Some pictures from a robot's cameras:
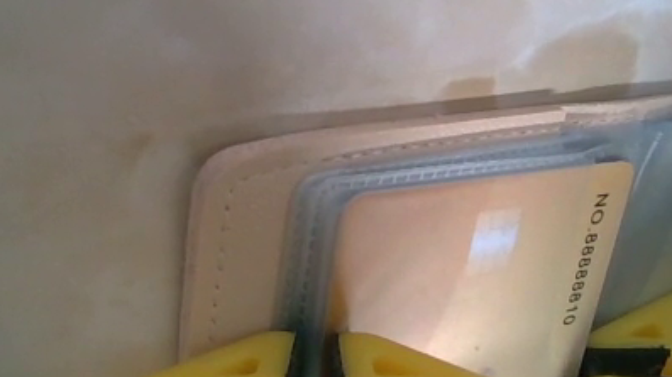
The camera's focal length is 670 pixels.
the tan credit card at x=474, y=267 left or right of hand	Right
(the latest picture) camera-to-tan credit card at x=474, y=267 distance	0.10 meters
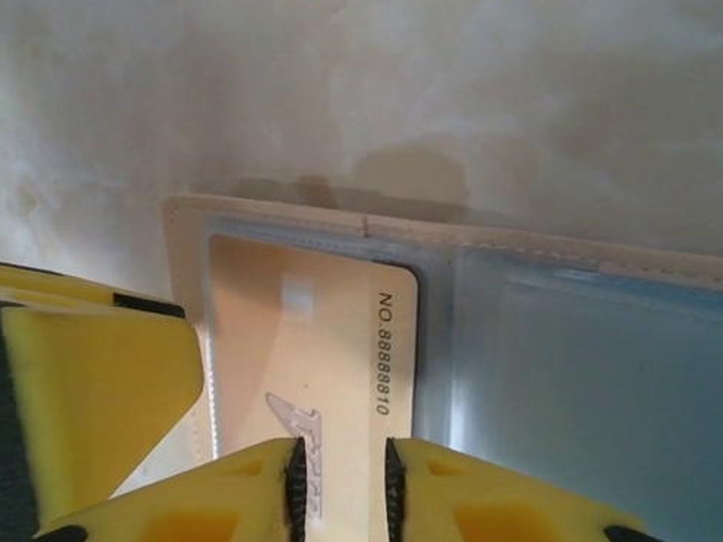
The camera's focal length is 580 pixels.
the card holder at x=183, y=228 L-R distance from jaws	Left 0.04 meters
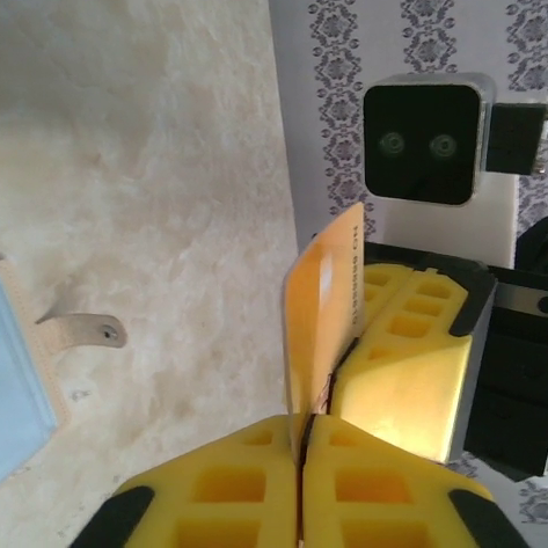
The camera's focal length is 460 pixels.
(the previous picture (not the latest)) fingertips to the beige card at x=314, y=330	Left 0.01 meters / up 0.00 meters / forward 0.03 meters
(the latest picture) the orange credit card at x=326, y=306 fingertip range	0.03 meters
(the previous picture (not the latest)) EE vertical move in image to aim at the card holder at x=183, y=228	Up
